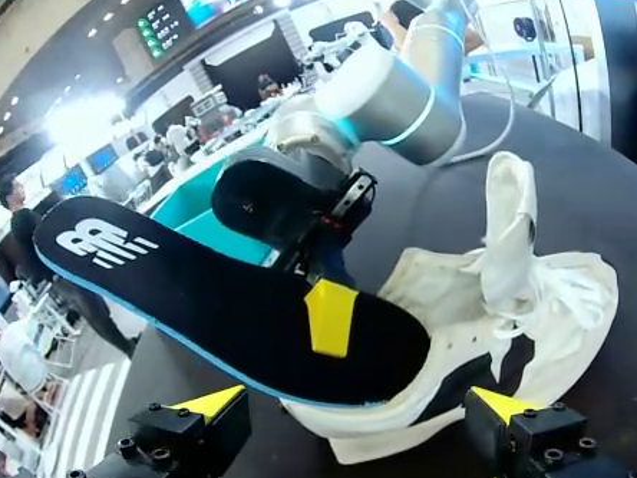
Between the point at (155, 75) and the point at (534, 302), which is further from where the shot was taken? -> The point at (155, 75).
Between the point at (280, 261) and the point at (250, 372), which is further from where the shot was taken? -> The point at (280, 261).
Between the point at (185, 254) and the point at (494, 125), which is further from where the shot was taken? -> The point at (494, 125).
